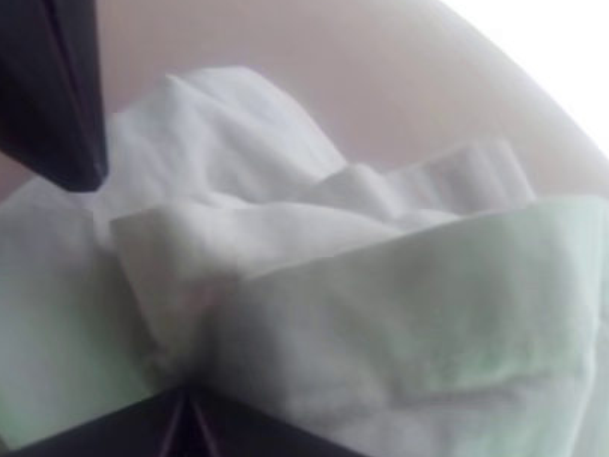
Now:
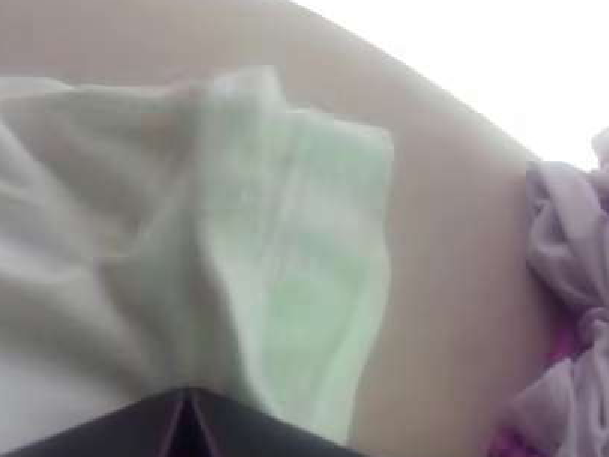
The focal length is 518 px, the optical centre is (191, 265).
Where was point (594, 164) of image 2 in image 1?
out of view
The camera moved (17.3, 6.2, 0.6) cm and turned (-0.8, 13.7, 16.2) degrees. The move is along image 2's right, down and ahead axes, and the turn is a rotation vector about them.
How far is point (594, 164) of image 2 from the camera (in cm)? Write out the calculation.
Same point in image 1: out of view, so can't triangulate
Depth ≈ 27.3 cm
